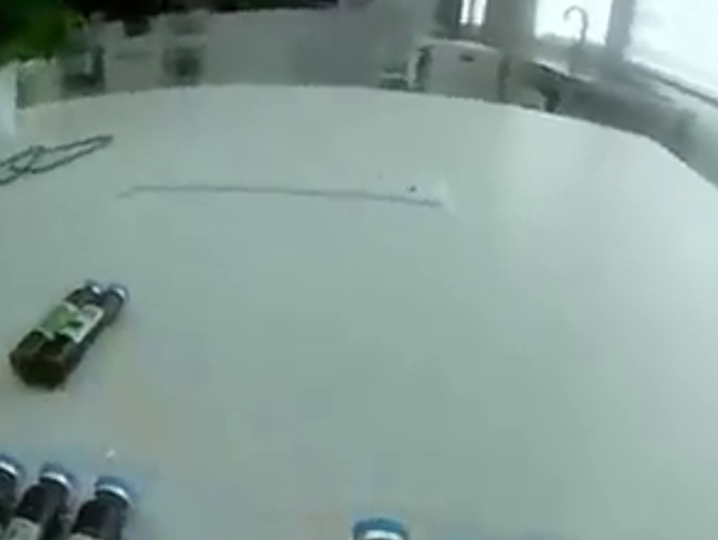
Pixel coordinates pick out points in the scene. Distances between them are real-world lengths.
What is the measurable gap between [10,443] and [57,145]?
0.576 metres

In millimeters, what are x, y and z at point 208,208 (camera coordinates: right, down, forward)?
(-117, -51, 396)

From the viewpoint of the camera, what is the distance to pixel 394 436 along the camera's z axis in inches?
7.73

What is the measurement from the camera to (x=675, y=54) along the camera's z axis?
59.17 inches

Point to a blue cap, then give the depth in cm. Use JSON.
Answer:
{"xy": [379, 531], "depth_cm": 11.4}

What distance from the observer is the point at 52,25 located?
26.12 inches

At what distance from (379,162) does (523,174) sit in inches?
5.97

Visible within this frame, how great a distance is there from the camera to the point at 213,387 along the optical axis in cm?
21.7

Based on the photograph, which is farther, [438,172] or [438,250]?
[438,172]

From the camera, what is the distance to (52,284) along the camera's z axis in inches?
11.64

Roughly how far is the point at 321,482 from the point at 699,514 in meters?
0.156

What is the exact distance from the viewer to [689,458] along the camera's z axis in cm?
18.9

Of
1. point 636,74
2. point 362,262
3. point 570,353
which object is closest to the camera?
point 570,353

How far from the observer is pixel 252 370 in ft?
0.748

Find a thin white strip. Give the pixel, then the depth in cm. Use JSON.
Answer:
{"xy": [316, 194], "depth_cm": 42.9}

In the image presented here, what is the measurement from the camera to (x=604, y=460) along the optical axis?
7.38 inches

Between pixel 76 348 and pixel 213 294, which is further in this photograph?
pixel 213 294

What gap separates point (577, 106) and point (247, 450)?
1.844 m

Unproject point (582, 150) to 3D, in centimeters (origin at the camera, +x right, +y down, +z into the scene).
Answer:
(31.4, -18.6, 68.8)
